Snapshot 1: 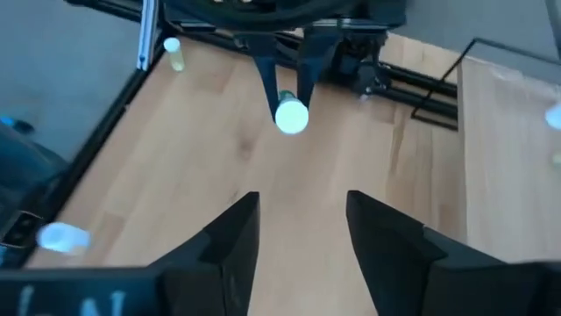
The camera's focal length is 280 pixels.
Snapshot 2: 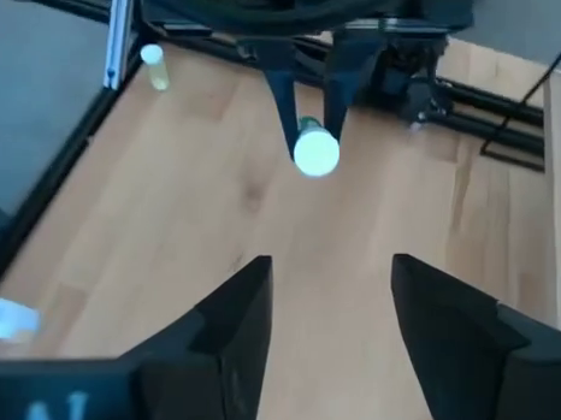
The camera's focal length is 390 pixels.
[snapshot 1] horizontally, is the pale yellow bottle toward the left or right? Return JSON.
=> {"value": "left"}
